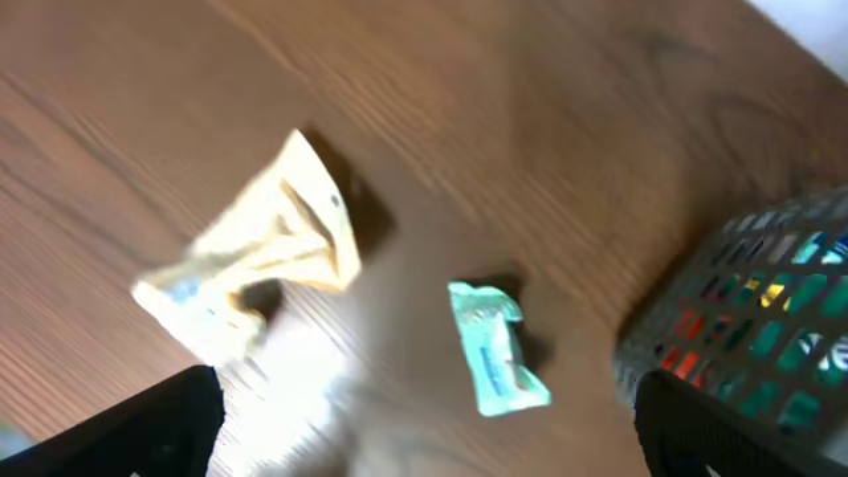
L/R offset from the fingertips to the light blue wipes packet @ <510, 391>: right 74 millimeters
gripper advance to level with the beige pouch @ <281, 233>: 275 millimeters
Vertical TCP aim correction toward the light blue wipes packet @ <510, 391> (wrist cam): down
the light blue wipes packet @ <510, 391> forward distance from tips along the gripper's axis: 211 millimeters
left or right from the gripper to the beige pouch: left
